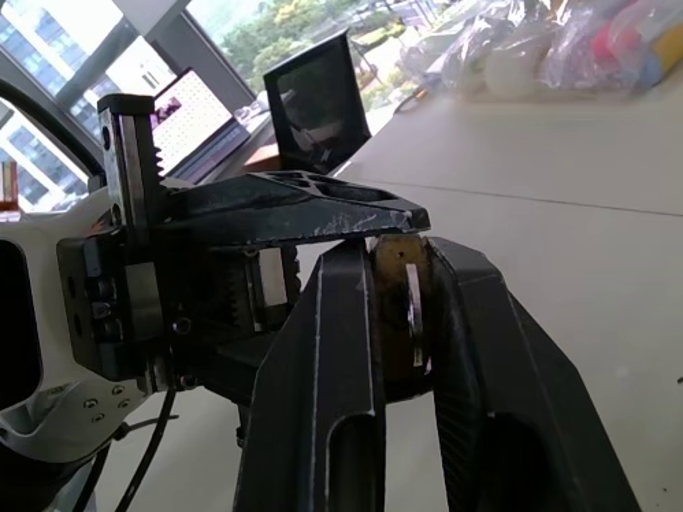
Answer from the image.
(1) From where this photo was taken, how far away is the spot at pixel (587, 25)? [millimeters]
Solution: 425 millimeters
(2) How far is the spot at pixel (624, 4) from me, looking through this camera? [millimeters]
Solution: 406 millimeters
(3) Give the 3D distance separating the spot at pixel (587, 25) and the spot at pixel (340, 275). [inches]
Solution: 17.4 inches
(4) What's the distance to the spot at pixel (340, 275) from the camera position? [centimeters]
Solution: 8.1 centimeters
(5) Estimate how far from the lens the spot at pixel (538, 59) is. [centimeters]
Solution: 47.3 centimeters
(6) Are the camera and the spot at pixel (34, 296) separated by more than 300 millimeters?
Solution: nope
